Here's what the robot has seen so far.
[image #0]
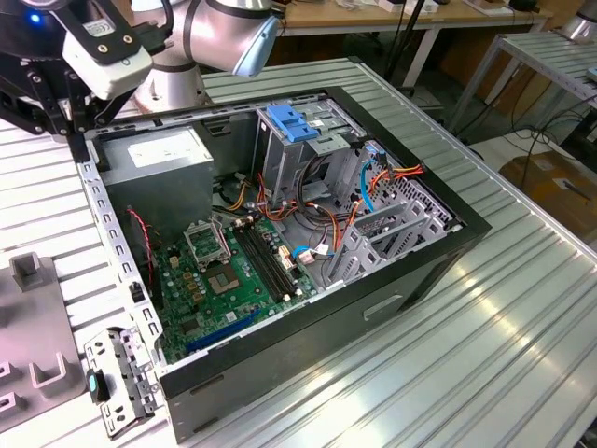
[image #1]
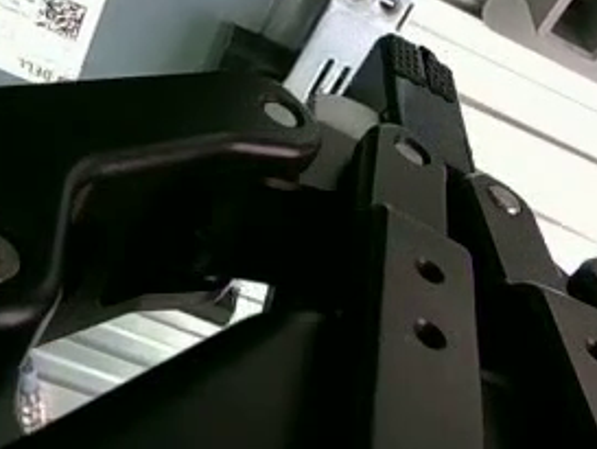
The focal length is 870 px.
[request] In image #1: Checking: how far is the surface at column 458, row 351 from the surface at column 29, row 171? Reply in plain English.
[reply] Close to 4.5cm.
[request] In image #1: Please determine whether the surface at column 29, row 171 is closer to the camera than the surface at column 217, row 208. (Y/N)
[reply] Y
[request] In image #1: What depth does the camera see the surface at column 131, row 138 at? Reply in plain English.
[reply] The camera is 9.5cm from the surface at column 131, row 138.
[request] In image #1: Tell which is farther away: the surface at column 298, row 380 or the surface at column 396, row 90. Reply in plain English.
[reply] The surface at column 396, row 90.
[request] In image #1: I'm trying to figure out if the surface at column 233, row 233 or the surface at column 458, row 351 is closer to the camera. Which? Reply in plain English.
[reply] The surface at column 458, row 351 is in front.
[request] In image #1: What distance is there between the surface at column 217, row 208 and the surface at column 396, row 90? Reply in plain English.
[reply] It's about 4.7cm.
